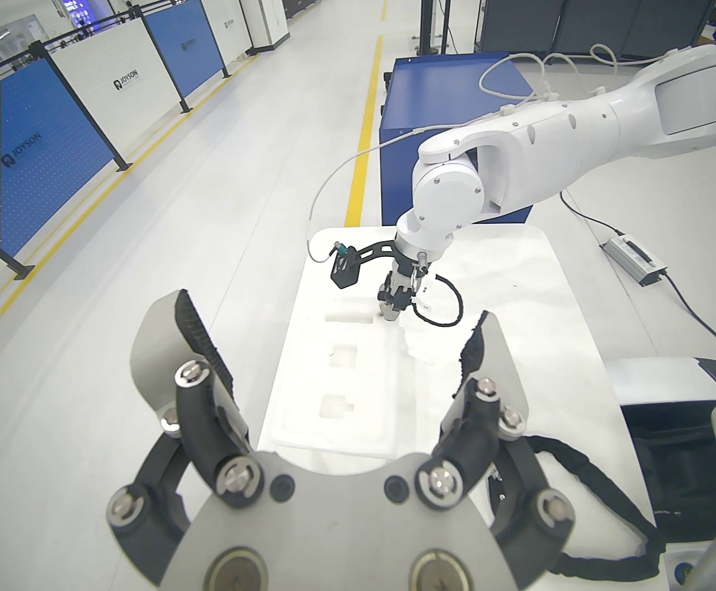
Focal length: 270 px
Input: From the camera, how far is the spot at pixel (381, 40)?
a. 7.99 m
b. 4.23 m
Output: b
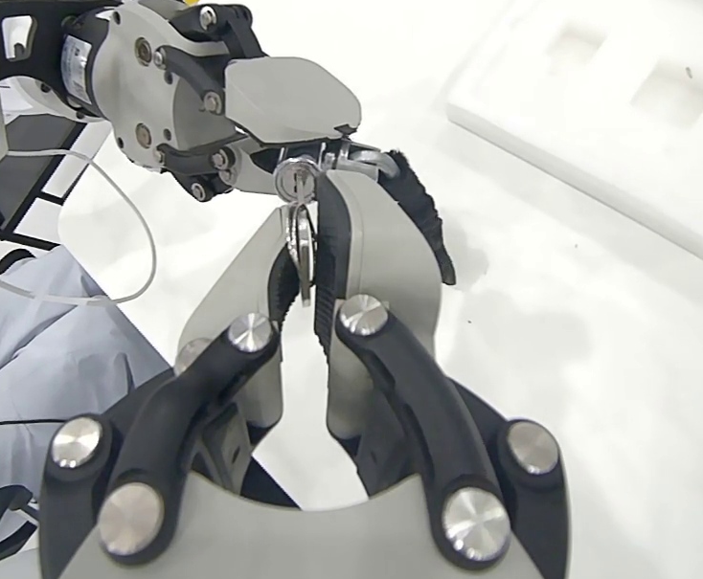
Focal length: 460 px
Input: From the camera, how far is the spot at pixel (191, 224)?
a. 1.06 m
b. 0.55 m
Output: b
